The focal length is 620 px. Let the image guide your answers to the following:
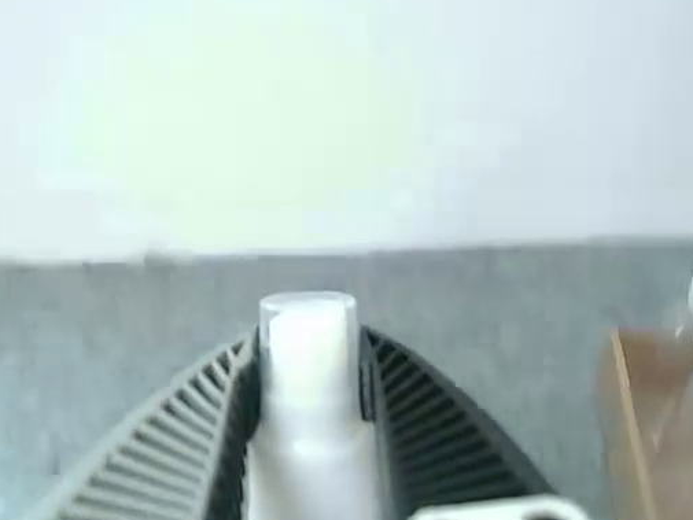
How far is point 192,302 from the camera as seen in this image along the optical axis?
52.9 centimetres

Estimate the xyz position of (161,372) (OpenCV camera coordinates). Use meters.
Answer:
(-0.140, 0.085, 0.471)

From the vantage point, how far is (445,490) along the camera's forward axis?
8.4cm

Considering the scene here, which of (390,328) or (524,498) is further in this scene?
(390,328)

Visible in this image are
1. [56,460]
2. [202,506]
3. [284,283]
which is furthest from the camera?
[284,283]

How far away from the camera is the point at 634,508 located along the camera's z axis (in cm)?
33.1

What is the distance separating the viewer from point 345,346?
12.3 centimetres

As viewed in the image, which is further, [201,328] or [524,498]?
[201,328]

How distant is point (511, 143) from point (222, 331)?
0.32 meters

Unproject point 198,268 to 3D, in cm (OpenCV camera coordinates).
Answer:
(-13.5, 0.7, 56.5)

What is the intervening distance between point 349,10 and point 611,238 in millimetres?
309

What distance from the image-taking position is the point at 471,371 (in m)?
0.46

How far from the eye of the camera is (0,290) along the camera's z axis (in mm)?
533

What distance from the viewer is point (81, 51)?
537 millimetres

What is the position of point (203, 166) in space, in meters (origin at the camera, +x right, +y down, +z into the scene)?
(-0.142, -0.093, 0.613)

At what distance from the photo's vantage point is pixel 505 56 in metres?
0.53

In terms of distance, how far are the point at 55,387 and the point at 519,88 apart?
0.45m

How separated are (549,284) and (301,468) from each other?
443 millimetres

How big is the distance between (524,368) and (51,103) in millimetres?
477

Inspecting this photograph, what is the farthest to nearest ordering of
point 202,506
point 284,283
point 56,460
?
point 284,283 > point 56,460 > point 202,506

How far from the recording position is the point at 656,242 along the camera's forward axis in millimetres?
557

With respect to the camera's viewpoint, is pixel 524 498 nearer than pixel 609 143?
Yes

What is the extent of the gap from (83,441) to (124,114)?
0.988 feet
